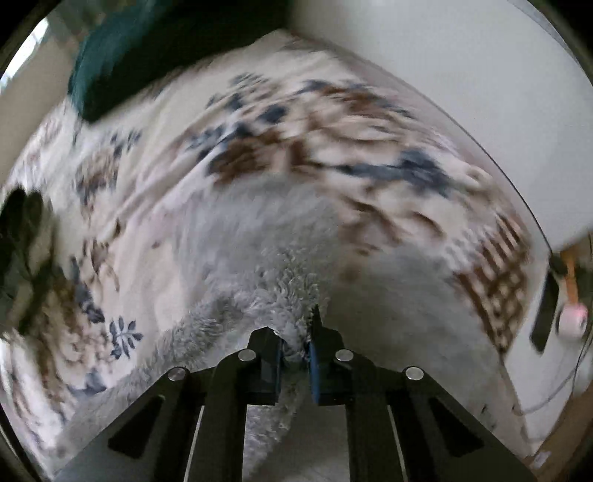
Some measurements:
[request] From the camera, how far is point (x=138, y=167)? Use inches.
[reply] 10.6 in
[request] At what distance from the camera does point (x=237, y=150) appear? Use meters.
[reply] 0.249 m
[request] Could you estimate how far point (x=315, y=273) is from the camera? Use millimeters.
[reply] 127 mm
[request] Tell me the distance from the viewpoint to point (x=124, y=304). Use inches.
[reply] 8.0 in
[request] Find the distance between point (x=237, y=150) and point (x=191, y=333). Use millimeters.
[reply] 214 mm
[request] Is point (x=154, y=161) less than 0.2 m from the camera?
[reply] nope
